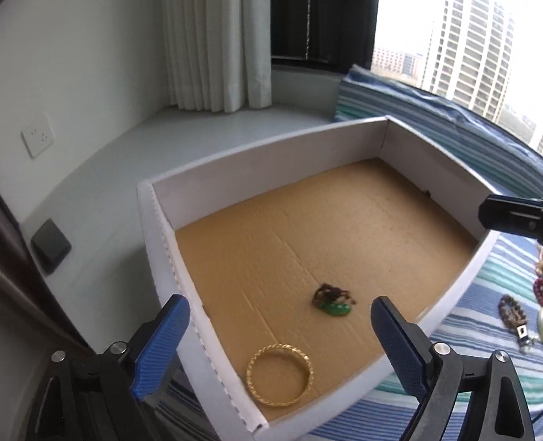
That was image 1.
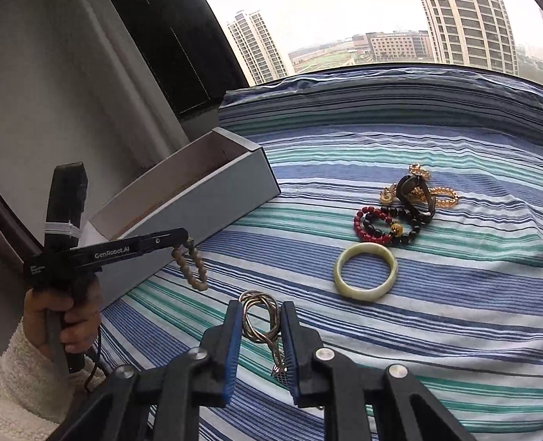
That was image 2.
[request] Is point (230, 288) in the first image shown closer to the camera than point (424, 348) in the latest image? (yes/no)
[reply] no
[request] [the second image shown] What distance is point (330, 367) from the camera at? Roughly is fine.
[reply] 65 mm
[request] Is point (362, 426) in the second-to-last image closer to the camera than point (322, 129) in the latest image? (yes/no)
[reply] yes
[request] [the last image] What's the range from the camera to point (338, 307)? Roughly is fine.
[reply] 246 mm
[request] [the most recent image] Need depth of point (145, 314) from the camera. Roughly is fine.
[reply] 335 mm
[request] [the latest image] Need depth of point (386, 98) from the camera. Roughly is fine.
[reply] 501 mm
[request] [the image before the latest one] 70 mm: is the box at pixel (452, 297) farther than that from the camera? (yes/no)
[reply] yes
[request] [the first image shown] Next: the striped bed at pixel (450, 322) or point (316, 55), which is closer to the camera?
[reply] the striped bed at pixel (450, 322)
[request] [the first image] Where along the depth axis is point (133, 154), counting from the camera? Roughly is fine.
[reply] 533 mm
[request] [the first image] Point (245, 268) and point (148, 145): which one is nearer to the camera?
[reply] point (245, 268)
